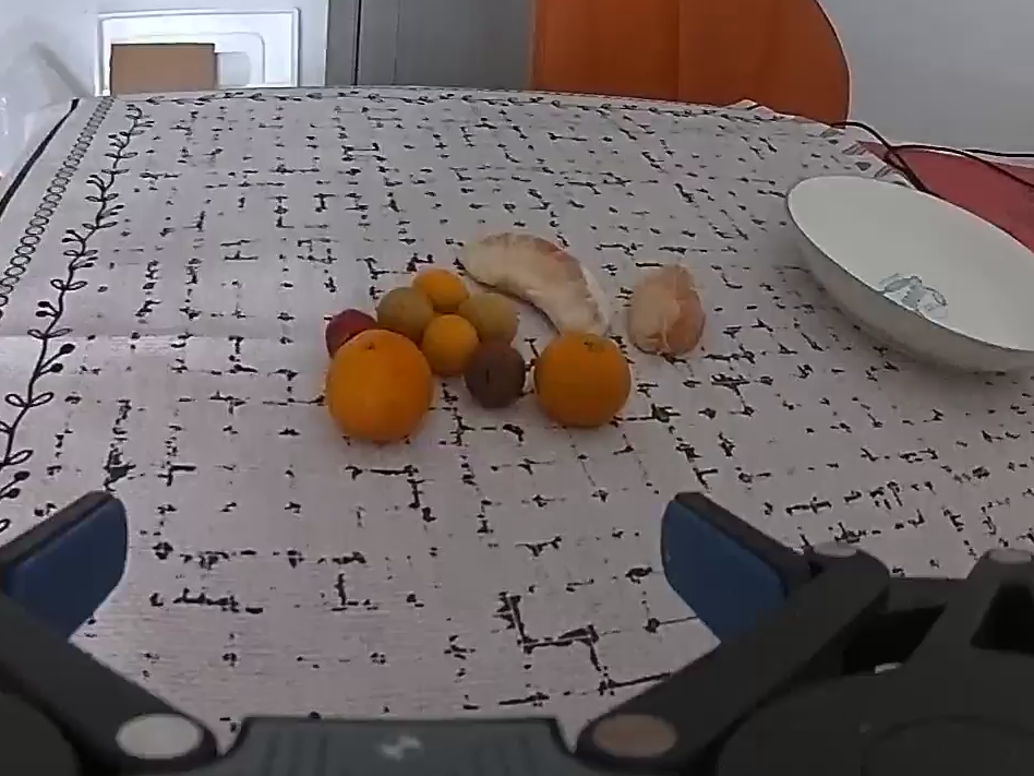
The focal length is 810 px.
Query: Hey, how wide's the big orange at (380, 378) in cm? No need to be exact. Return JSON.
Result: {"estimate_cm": 4}
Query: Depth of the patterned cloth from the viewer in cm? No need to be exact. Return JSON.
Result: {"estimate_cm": 36}
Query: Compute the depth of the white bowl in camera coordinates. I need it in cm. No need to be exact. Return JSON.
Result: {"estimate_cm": 46}
